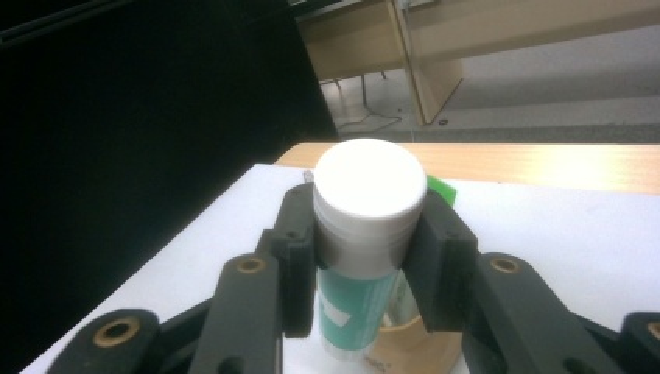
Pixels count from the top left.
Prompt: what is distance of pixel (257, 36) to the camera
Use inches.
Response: 50.3 in, roughly.

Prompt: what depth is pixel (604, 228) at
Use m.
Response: Pixel (604, 228) sits about 0.257 m away.

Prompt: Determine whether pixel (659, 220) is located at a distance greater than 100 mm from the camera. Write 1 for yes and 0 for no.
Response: 1

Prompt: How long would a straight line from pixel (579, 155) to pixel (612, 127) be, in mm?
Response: Close to 1359 mm.

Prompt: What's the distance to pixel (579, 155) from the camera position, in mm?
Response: It's about 356 mm away.

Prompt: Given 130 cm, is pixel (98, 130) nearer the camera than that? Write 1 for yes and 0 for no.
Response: 1

